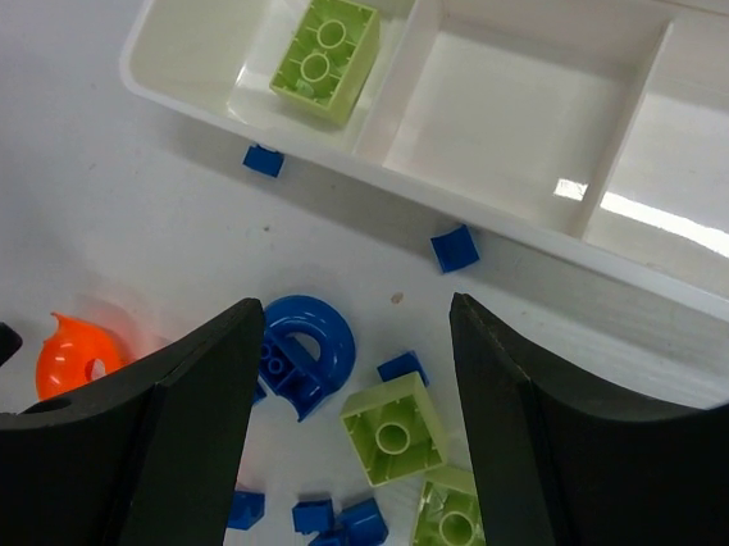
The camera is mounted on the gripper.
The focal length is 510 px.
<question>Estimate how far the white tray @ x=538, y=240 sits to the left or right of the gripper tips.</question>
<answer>I'd say 5.3 cm right.</answer>
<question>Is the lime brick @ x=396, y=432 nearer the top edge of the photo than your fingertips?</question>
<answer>No.</answer>
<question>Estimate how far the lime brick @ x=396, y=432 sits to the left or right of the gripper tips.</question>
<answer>My estimate is 1.4 cm right.</answer>
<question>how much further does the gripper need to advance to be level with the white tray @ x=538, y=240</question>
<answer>About 1.4 cm along the axis.</answer>
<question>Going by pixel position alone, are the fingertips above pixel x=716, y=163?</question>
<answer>No.</answer>
